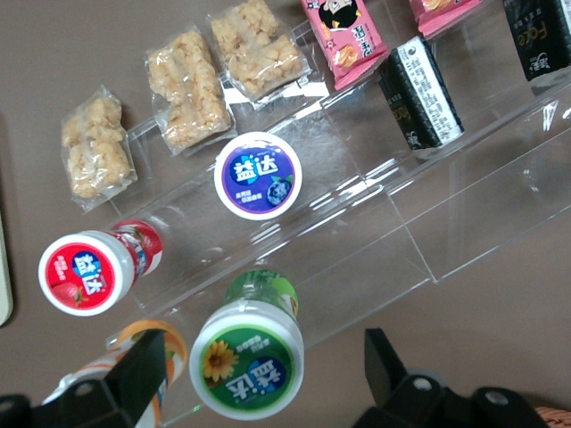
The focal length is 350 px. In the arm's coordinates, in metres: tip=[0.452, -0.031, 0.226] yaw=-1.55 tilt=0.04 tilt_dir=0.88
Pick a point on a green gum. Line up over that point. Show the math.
Green gum: pixel (247, 358)
Going straight down, the gripper lands at: (268, 328)
Gap right in the image ≈ -0.009 m
Gap up in the image ≈ -0.015 m
Image right, in the arm's axes = (cos(yaw), sin(yaw)) = (cos(-1.55), sin(-1.55)) = (0.021, -1.000)
Image up, in the arm's axes = (-sin(yaw), cos(yaw)) = (1.000, 0.021)
Move = gap right * image right + gap up * image up = -0.009 * (0.021, -1.000) + (-0.015) * (1.000, 0.021) = (-0.015, 0.009) m
Target = tip + move = (0.452, -0.031) + (-0.015, 0.009) = (0.437, -0.022) m
Distance to move = sqrt((-0.015)^2 + 0.009^2) = 0.017 m
Lined up already (within 0.02 m)? 0.017 < 0.02, so yes
